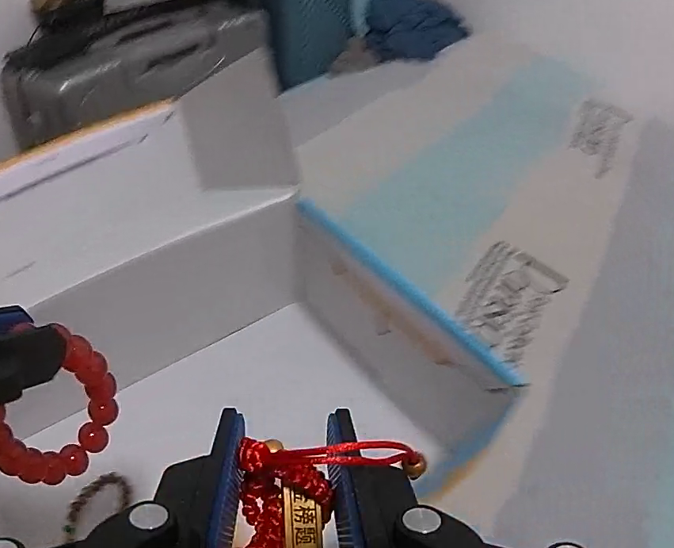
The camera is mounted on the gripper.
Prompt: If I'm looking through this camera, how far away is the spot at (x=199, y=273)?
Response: 374 millimeters

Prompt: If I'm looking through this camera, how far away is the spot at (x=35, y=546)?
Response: 269 millimeters

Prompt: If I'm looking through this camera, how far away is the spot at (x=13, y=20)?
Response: 647 millimeters

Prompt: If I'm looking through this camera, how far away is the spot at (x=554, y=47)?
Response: 992 millimeters

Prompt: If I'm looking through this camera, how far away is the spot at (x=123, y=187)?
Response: 523 millimeters

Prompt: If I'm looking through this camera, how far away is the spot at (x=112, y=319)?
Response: 341 millimeters

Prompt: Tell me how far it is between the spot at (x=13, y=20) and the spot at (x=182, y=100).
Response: 479 millimeters

